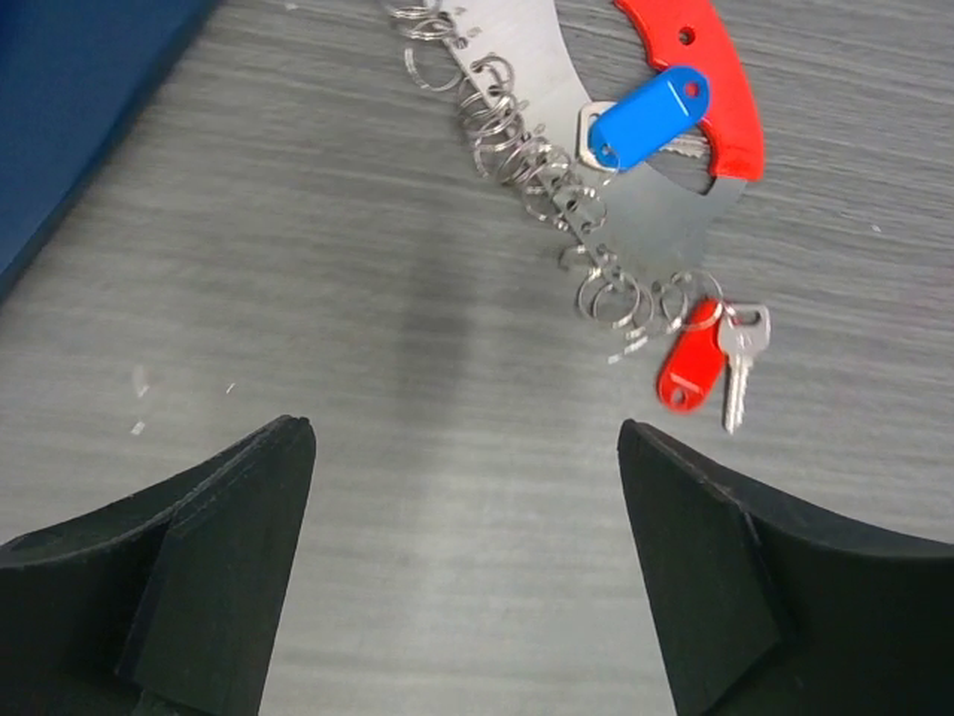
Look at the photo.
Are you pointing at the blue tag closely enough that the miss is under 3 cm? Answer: no
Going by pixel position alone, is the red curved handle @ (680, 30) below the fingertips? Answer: no
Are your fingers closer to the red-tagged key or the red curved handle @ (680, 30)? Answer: the red-tagged key
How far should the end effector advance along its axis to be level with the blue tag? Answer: around 12.7 cm
